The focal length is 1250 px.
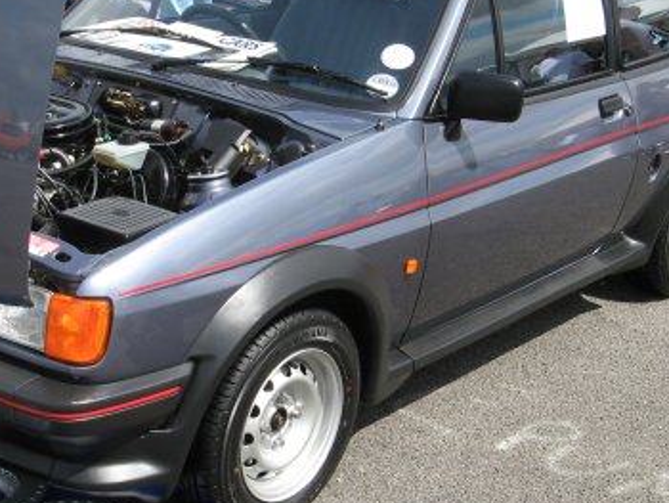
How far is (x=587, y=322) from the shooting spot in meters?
5.56

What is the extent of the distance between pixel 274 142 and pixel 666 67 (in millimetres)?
2127

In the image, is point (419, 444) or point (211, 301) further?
point (419, 444)

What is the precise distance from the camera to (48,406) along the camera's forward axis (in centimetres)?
297

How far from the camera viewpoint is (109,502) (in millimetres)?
3516

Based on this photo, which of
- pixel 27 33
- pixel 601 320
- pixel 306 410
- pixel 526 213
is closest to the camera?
pixel 27 33

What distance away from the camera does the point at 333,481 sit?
13.3 ft

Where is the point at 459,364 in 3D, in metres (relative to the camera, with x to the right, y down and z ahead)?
(0.49, 0.44, 5.00)

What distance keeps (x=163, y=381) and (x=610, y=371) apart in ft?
8.12

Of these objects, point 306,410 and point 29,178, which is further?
point 306,410

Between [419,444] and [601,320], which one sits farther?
[601,320]

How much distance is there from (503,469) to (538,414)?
0.48m

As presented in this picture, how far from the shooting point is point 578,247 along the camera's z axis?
16.1 ft

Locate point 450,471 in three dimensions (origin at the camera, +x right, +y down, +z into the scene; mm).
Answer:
(377, 724, 4185)

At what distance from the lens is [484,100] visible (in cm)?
382

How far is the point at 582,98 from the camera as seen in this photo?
4.66m

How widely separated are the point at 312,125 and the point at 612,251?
6.18 feet

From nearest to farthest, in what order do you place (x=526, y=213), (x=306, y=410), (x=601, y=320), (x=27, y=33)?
1. (x=27, y=33)
2. (x=306, y=410)
3. (x=526, y=213)
4. (x=601, y=320)

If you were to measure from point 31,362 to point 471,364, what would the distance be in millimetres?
2356

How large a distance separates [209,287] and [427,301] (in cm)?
106

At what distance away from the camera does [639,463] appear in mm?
4387

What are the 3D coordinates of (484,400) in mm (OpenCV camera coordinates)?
(552, 553, 4718)

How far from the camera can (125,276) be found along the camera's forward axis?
304 cm
